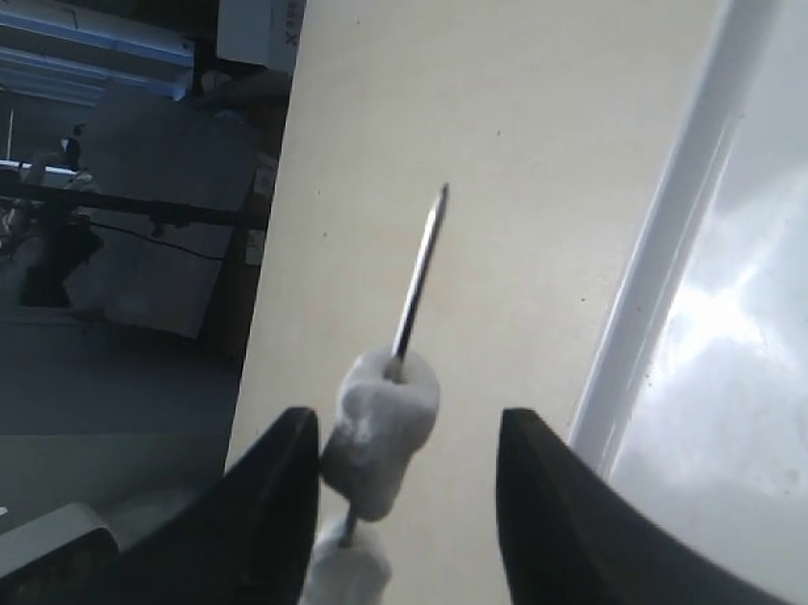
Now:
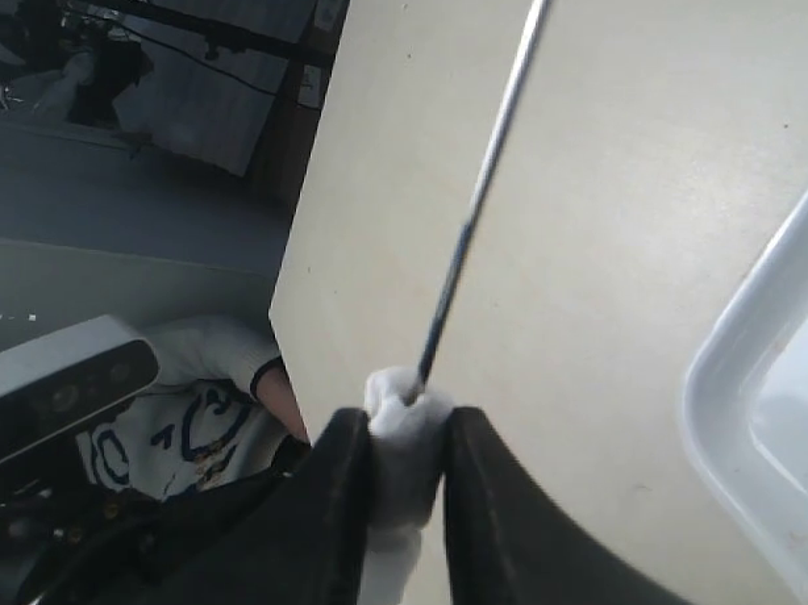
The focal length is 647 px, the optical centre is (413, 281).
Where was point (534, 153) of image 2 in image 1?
[424, 321]
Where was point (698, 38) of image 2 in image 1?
[520, 234]
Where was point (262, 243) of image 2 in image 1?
[217, 403]
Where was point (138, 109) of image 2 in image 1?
[89, 287]
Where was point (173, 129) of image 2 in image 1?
[123, 302]
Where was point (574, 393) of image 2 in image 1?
[474, 536]
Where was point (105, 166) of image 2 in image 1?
[56, 345]
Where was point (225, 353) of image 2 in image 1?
hidden
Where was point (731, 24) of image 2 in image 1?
[538, 224]
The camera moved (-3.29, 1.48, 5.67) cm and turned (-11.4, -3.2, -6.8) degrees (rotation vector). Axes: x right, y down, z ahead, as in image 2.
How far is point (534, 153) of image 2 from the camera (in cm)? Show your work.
Match in image 1: (424, 321)
Lens distortion: small
Corrected for the turn = (424, 321) rotated by (11.4, 3.2, 6.8) degrees = (463, 195)
Parallax in x = 463 − 534 = -71 px
Pixels from centre = 463 − 413 = 50 px
Depth = (focal length × move right − pixels from centre × move ahead) ÷ parallax = (647 × (-3.29) − 50 × 5.67) ÷ (-71) = (-2128.63 − 283.5) ÷ (-71) = -2412.13 ÷ (-71) = 34.0 cm
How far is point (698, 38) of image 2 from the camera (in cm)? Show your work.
Match in image 1: (520, 234)
Lens distortion: small
Corrected for the turn = (520, 234) rotated by (11.4, 3.2, 6.8) degrees = (575, 116)
Parallax in x = 575 − 698 = -123 px
Pixels from centre = 575 − 413 = 162 px
Depth = (focal length × move right − pixels from centre × move ahead) ÷ parallax = (647 × (-3.29) − 162 × 5.67) ÷ (-123) = (-2128.63 − 918.54) ÷ (-123) = -3047.17 ÷ (-123) = 24.8 cm
